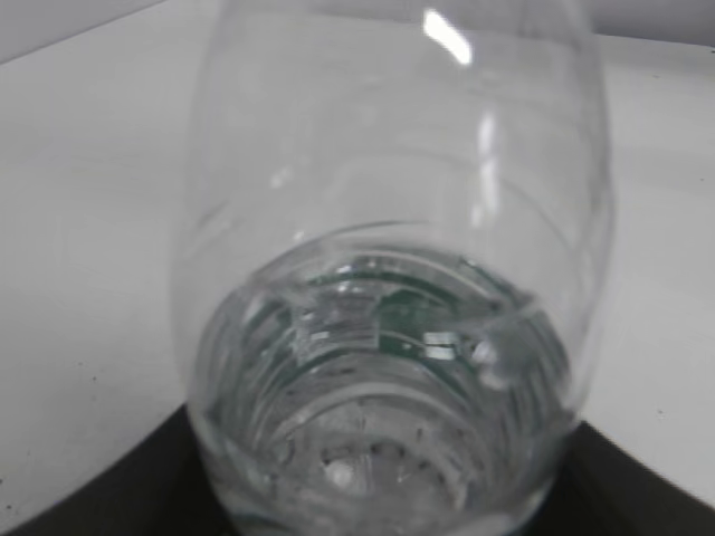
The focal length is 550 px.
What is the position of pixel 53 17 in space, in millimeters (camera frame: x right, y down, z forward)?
(-256, -195, 465)

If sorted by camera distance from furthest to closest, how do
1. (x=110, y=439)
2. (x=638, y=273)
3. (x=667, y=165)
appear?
(x=667, y=165), (x=638, y=273), (x=110, y=439)

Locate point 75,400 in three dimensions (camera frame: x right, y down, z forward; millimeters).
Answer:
(-83, 44, 162)

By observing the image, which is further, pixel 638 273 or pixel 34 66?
pixel 34 66

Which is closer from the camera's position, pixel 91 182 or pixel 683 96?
pixel 91 182

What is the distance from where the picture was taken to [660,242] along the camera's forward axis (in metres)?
0.241

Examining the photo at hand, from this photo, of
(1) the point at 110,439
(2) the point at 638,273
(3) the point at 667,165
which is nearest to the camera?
(1) the point at 110,439

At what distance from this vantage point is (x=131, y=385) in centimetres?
16.9

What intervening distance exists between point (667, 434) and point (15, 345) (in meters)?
0.203

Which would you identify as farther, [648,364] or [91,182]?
[91,182]

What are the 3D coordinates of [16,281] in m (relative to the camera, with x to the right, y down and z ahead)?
(-0.125, 0.012, 0.203)

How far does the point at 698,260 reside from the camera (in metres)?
0.232

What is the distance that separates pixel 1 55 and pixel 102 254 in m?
0.299

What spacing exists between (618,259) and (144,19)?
44.0cm

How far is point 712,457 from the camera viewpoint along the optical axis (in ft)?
0.522

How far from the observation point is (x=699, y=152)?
0.311 metres

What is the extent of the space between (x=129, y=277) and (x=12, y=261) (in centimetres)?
4.5

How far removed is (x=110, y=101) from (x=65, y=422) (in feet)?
0.805

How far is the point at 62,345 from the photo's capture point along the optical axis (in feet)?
0.589

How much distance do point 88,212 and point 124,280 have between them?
0.055 meters

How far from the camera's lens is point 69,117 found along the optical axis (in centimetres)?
32.1

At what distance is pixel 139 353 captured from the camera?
18.0 centimetres

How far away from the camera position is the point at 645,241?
24.2 centimetres
